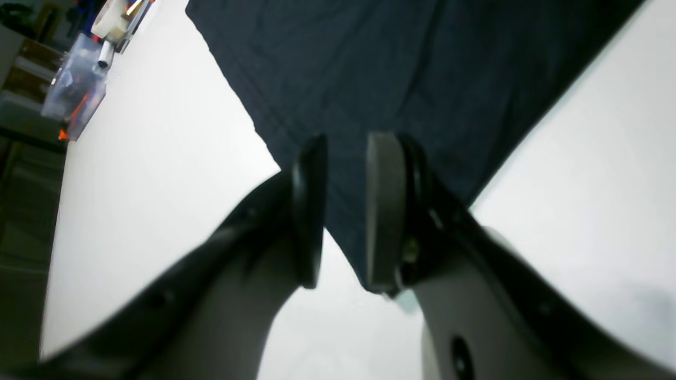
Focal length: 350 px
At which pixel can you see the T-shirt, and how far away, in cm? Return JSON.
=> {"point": [389, 53], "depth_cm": 20}
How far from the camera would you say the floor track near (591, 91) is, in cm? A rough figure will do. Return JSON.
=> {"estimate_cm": null}
